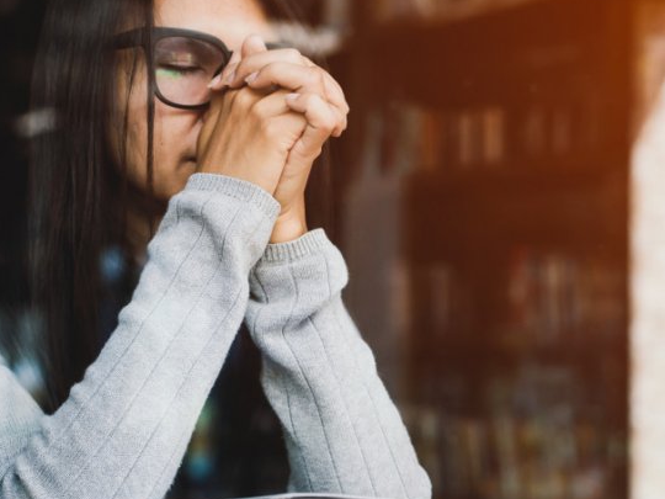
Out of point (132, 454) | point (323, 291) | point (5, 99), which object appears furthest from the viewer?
point (5, 99)

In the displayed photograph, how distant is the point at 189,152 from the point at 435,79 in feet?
6.61

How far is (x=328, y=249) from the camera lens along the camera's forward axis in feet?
3.62

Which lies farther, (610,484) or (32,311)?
(610,484)

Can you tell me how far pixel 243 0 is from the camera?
1321mm

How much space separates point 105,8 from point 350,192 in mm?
1837

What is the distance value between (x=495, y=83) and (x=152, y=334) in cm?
234

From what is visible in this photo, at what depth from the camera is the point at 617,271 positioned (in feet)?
10.4

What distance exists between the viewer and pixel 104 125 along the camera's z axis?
129 cm

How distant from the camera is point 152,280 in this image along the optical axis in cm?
97

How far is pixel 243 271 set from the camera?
98cm

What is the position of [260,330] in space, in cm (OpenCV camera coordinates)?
(-6, 7, 108)

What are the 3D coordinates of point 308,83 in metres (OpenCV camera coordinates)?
(-0.02, -0.15, 1.07)

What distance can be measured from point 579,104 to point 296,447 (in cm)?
216

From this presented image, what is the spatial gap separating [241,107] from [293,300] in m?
0.18

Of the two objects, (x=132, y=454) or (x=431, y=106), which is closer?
(x=132, y=454)

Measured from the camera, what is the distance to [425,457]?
117 inches

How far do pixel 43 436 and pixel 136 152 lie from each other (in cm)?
41

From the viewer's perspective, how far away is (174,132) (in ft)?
4.00

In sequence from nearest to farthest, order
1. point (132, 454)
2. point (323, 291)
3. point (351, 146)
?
point (132, 454) → point (323, 291) → point (351, 146)

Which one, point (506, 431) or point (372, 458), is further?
point (506, 431)

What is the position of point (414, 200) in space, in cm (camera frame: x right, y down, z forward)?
(22, -13, 325)

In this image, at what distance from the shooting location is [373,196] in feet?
10.5
